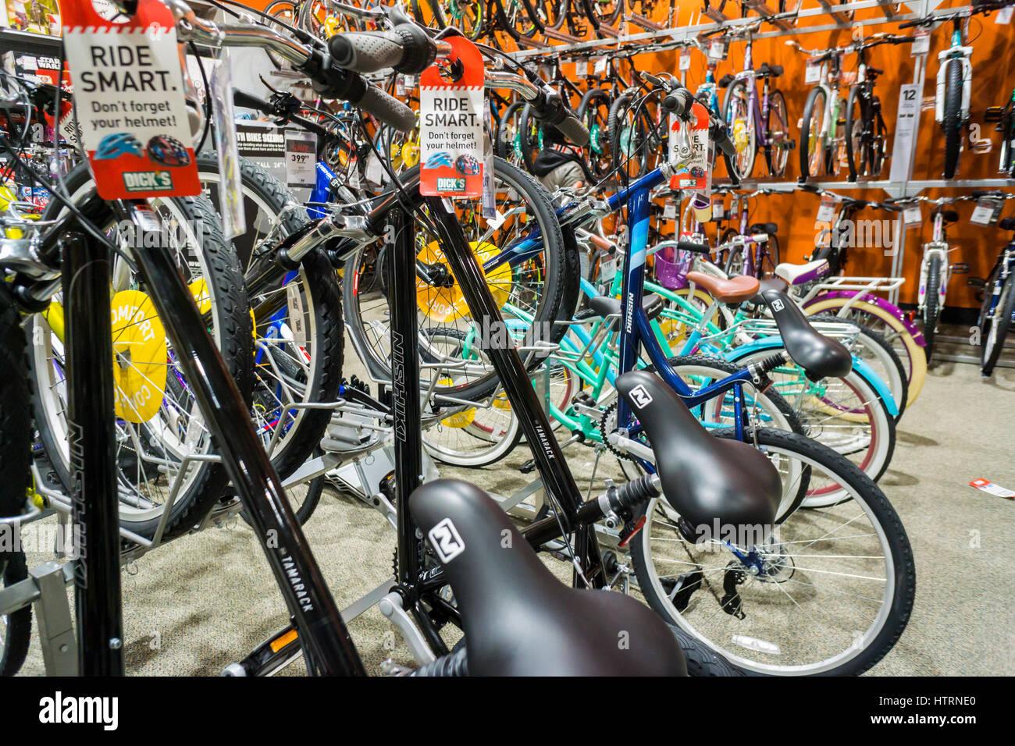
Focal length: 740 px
Input: Find the true width of the black handlebar grip at (x=384, y=50).
A. 95 mm
B. 61 mm
C. 39 mm
D. 148 mm
Output: C.
Input: Find the true width of the red hang tag at (x=452, y=126).
A. 157 mm
B. 47 mm
C. 288 mm
D. 86 mm
Output: D.
Input: I need the length of the red hang tag at (x=452, y=126).
A. 375 mm
B. 216 mm
Output: B.
